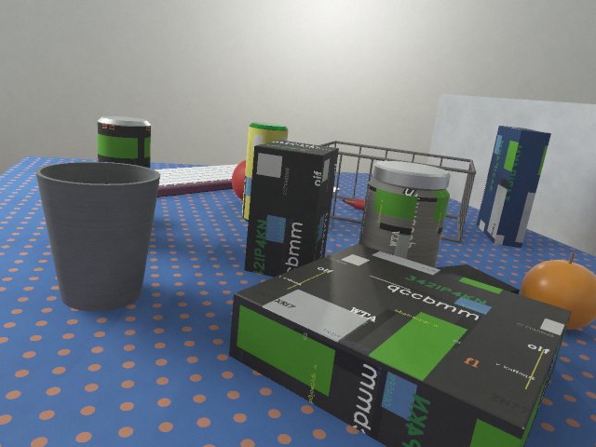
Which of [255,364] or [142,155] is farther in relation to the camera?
[142,155]

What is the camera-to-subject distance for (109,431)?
238mm

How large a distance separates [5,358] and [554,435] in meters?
0.34

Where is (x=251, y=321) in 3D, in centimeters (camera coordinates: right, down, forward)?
(-3.0, 6.4, 29.8)

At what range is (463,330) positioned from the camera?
0.948 feet

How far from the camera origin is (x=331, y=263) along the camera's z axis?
377mm

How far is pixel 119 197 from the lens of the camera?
0.33 m

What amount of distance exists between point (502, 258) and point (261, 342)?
42.2 cm

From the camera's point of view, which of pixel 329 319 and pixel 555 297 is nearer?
pixel 329 319

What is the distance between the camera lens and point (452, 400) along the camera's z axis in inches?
8.81

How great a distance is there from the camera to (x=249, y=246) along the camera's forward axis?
45.7cm

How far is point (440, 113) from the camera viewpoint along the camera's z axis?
1.16 m

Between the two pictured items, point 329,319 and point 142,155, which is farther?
point 142,155

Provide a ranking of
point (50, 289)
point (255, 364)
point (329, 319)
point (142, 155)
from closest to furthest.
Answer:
point (329, 319) < point (255, 364) < point (50, 289) < point (142, 155)

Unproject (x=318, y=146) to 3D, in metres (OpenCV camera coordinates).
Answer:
(0.021, -0.080, 0.477)

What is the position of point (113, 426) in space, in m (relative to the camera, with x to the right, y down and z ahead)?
(-0.099, 0.108, 0.242)

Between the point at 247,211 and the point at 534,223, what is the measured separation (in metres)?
0.58

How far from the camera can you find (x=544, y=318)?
32.0 cm

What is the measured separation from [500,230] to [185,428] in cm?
54.5

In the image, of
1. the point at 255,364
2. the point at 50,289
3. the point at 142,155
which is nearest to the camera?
the point at 255,364

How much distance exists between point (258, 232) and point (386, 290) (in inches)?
6.28

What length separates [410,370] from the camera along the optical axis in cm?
23.9

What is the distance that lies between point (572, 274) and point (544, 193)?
53.3 centimetres
